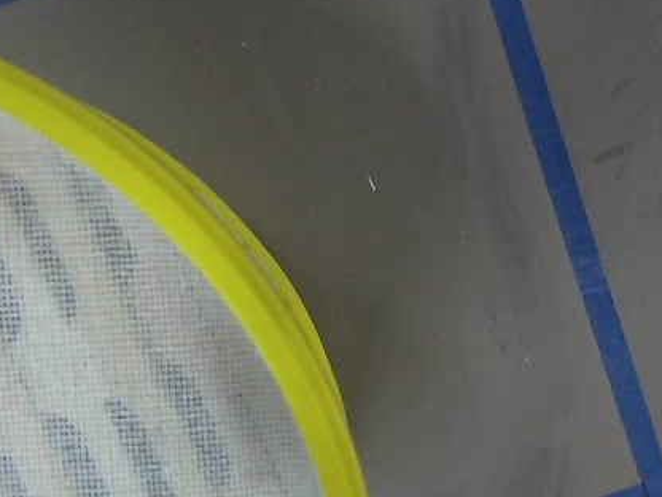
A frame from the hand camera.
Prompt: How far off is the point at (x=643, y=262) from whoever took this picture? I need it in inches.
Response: The point at (x=643, y=262) sits about 10.2in away.

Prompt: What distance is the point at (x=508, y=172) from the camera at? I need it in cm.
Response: It's 25.5cm away.

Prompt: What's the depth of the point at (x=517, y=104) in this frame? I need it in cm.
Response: 25.4cm or so.

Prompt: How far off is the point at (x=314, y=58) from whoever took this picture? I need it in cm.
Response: Maybe 25.0cm.

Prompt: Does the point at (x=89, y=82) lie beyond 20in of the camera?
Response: No.

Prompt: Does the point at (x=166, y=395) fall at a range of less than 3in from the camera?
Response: No.

